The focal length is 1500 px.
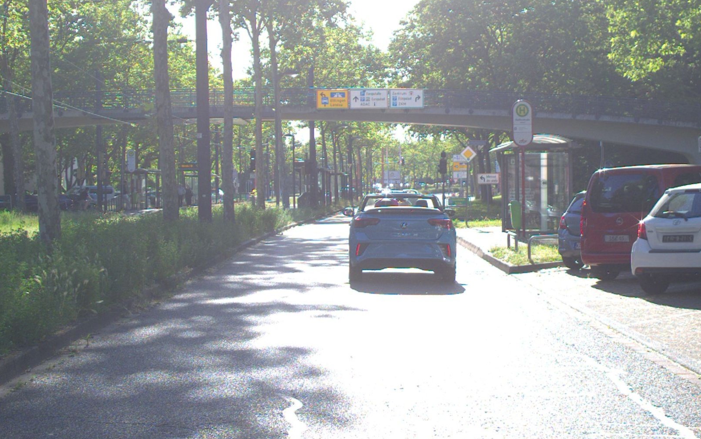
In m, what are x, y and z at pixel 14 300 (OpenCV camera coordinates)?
(-2.58, 0.62, 11.51)

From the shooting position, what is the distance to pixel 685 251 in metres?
19.9

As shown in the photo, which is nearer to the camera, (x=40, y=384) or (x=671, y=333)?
(x=40, y=384)

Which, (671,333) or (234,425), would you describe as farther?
(671,333)

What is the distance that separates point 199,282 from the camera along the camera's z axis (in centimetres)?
2392

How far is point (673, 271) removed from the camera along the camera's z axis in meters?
19.9

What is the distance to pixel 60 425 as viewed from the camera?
32.3 ft

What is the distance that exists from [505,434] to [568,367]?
367cm

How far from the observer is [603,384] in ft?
39.4

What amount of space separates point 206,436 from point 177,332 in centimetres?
667

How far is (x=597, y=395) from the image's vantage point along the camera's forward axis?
11.3 meters

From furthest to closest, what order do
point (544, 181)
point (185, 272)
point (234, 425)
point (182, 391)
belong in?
point (544, 181) > point (185, 272) > point (182, 391) > point (234, 425)

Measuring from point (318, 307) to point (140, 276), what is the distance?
2.32 metres

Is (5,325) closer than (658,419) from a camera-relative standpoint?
No

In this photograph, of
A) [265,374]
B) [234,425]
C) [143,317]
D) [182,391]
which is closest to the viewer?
[234,425]

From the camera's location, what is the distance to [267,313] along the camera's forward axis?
1847cm

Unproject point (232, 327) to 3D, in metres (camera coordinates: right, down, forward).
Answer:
(-1.31, 1.18, 16.55)

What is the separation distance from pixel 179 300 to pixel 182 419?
1008 centimetres

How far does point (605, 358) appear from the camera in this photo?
45.8ft

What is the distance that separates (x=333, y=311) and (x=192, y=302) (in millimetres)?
2235

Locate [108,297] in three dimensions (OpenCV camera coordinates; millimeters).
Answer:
(-2616, 832, 16199)

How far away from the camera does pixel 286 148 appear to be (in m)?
67.9

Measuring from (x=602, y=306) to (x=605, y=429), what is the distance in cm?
977
